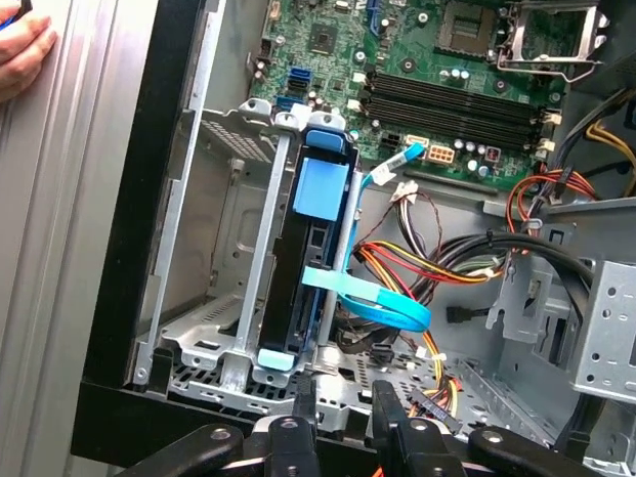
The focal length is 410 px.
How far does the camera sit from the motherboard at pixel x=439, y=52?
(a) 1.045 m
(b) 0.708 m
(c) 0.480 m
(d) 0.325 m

d

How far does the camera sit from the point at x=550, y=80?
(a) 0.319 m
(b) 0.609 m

a

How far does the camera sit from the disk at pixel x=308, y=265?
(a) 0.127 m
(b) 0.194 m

b

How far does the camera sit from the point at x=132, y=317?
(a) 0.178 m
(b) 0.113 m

a

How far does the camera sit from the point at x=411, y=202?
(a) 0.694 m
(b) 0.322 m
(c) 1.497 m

b

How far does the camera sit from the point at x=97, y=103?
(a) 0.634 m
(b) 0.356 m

b

